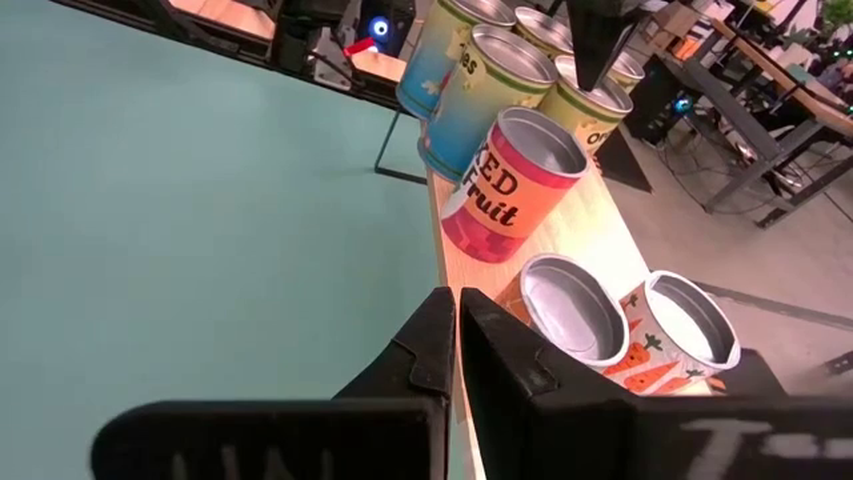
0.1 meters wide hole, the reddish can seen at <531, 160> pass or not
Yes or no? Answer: yes
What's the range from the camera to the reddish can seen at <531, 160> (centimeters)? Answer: About 24.0 centimeters.
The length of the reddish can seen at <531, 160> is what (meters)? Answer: It measures roughly 0.102 meters.
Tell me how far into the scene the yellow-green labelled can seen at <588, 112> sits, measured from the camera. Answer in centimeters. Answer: It's roughly 30.5 centimeters from the lens.
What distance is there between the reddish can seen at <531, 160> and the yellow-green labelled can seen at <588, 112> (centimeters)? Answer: Around 9.8 centimeters.
